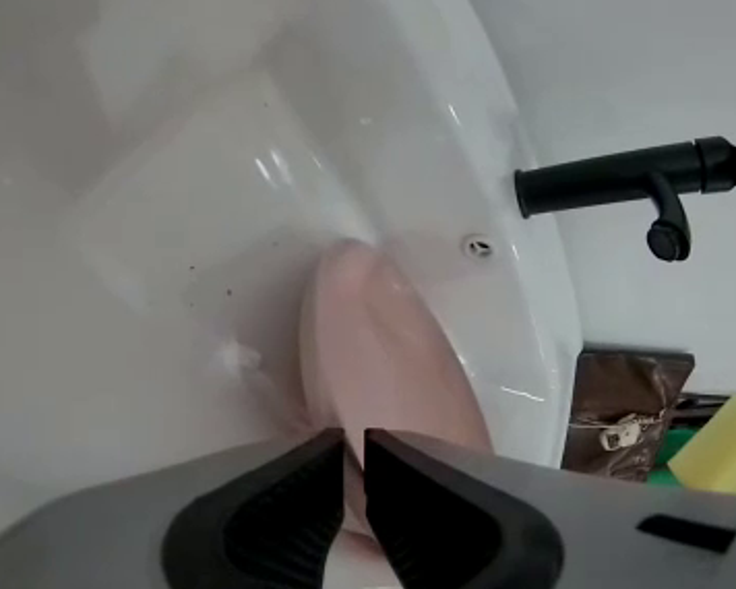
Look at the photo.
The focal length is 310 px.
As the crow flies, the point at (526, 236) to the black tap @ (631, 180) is 0.104 m.
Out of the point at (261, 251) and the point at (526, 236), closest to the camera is the point at (261, 251).
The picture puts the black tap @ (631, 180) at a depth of 0.195 m.
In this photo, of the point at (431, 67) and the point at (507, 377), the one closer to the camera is the point at (431, 67).
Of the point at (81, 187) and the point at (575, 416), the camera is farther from the point at (575, 416).
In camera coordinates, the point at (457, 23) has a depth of 0.188 m.
